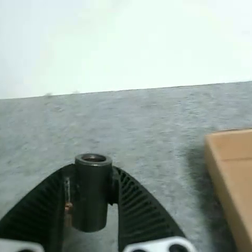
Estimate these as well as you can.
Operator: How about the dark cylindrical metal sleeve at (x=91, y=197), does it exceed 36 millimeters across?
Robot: nope
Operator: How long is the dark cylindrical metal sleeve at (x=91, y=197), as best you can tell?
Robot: 39 millimeters
